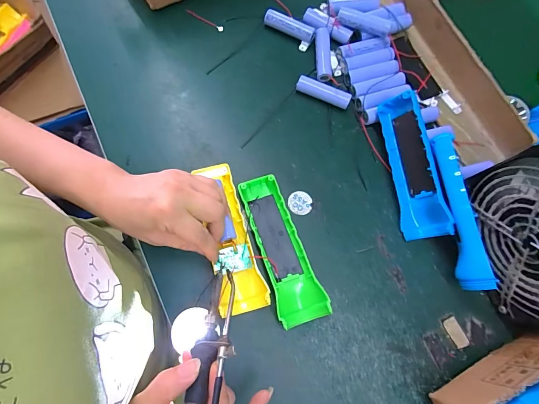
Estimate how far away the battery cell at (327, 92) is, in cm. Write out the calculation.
Endpoints: (297, 81), (349, 103)
Physical size ≈ 6.8 cm
Size in the image = sqrt((349 - 297)^2 + (103 - 81)^2) = 56 px
Focal length ≈ 330 px
Distance = focal length * physical size / size in the image = 330 * 6.8 / 56 = 40.1 cm
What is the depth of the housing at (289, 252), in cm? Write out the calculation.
Endpoints: (261, 176), (309, 322)
Physical size ≈ 16.2 cm
Size in the image = sqrt((309 - 261)^2 + (322 - 176)^2) = 154 px
Distance = focal length * physical size / size in the image = 330 * 16.2 / 154 = 34.7 cm
